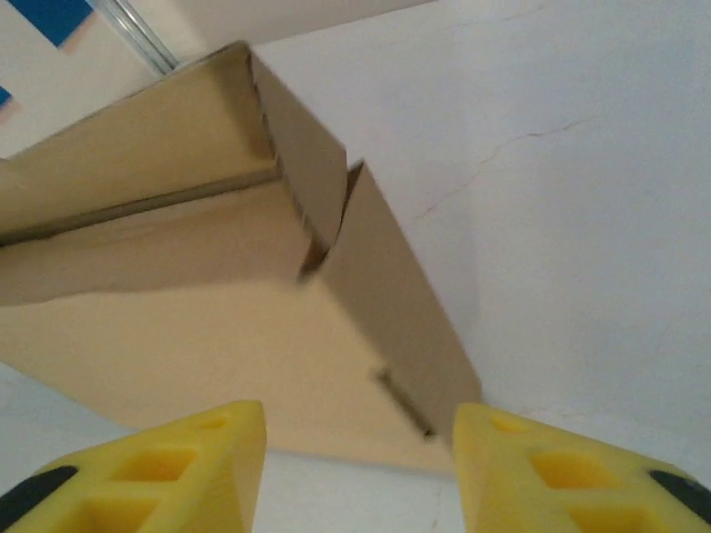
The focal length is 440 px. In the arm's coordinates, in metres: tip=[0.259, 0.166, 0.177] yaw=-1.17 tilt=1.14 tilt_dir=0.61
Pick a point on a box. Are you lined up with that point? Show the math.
Box: pixel (189, 269)
Spot straight below the gripper: (498, 513)
Gap right in the image ≈ -0.059 m
Gap up in the image ≈ 0.054 m
Image right, in the arm's axes = (cos(yaw), sin(yaw)) = (cos(-1.17), sin(-1.17)) = (0.390, -0.921)
Image up, in the arm's axes = (-sin(yaw), cos(yaw)) = (0.921, 0.390)
Move = gap right * image right + gap up * image up = -0.059 * (0.390, -0.921) + 0.054 * (0.921, 0.390) = (0.027, 0.075) m
Target = tip + move = (0.259, 0.166) + (0.027, 0.075) = (0.286, 0.241) m
Distance to move = sqrt(0.027^2 + 0.075^2) = 0.080 m
Lined up (within 0.02 m)? 0.080 >= 0.02, so no
